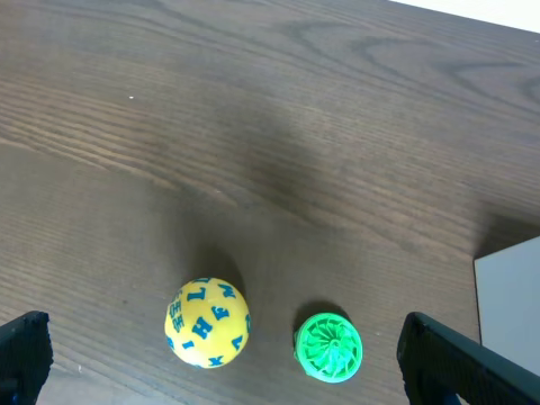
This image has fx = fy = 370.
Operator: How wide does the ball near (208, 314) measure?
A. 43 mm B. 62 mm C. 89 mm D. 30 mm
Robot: B. 62 mm
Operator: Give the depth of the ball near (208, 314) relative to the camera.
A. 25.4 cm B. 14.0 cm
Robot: A. 25.4 cm
